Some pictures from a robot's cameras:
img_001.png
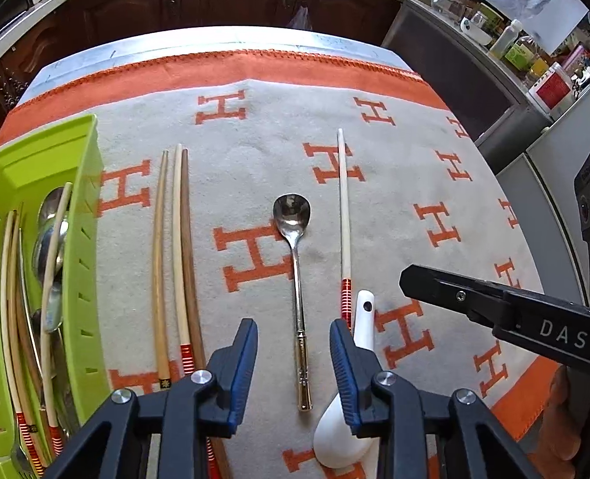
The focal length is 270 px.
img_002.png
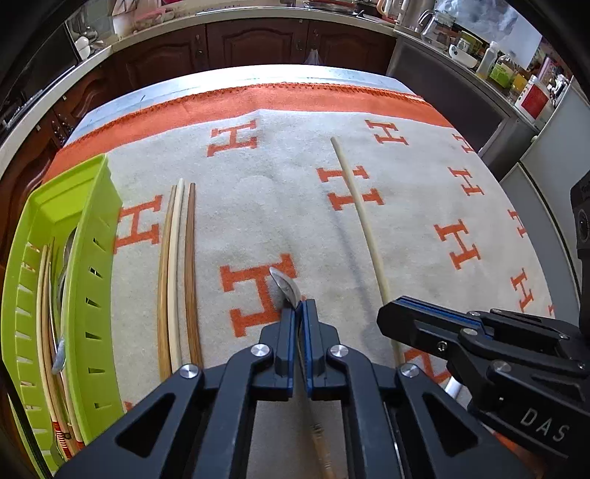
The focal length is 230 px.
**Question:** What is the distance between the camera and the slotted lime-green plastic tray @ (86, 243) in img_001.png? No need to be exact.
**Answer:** 130 mm

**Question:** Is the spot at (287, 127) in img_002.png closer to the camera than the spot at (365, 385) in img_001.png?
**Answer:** no

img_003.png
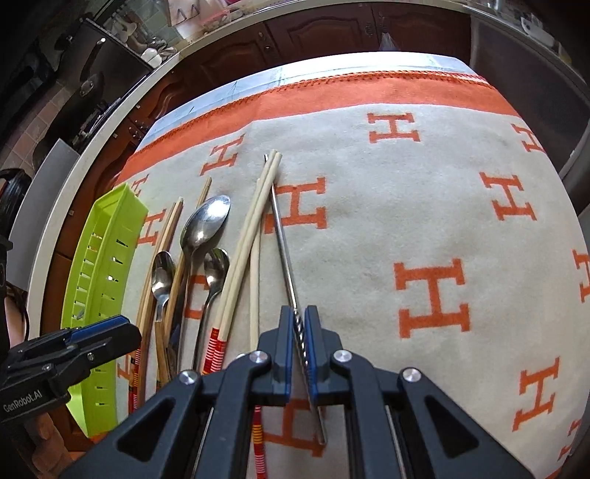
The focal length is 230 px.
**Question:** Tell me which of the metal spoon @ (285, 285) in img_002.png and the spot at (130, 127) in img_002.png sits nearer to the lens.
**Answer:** the metal spoon @ (285, 285) in img_002.png

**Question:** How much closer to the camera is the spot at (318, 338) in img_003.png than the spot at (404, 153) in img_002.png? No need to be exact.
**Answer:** 118 mm

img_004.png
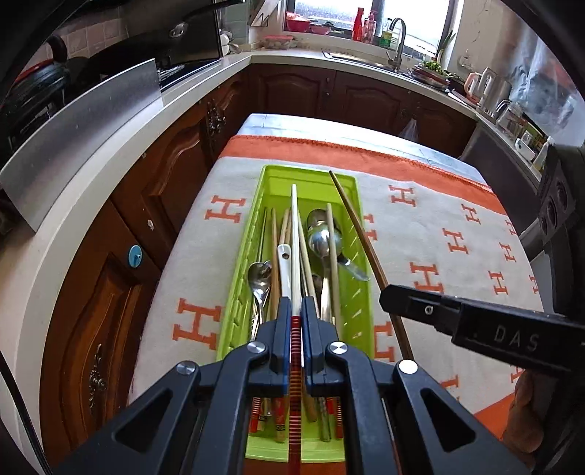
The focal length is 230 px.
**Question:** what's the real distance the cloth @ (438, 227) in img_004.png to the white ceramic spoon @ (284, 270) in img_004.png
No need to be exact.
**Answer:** 290 mm

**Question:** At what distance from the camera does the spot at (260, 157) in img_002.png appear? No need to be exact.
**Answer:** 180 mm

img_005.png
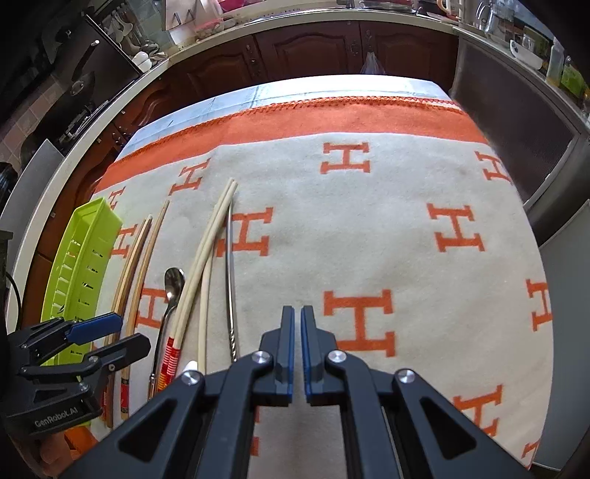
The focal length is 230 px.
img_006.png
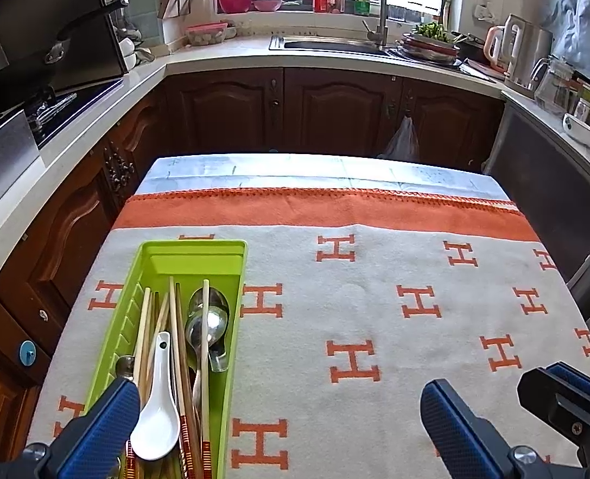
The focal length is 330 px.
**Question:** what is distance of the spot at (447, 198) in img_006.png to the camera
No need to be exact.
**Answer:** 510 mm

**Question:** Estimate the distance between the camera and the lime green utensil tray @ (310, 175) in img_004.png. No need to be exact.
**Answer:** 272 mm

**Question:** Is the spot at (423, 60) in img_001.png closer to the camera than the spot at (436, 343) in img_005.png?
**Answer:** no

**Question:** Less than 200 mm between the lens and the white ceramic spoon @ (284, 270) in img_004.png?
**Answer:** yes

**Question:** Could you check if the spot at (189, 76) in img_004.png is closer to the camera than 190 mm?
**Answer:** no

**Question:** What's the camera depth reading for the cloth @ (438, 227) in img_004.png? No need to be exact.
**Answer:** 299 mm

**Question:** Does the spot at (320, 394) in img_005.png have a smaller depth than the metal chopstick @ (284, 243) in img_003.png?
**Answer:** yes

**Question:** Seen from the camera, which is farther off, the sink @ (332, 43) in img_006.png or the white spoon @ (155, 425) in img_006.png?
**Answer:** the sink

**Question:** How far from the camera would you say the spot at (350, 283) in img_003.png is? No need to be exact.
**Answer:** 130 mm

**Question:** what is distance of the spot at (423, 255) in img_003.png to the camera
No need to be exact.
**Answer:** 121 mm

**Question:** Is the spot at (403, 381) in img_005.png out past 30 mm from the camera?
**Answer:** yes

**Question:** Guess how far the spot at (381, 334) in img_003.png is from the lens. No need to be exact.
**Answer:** 113 mm

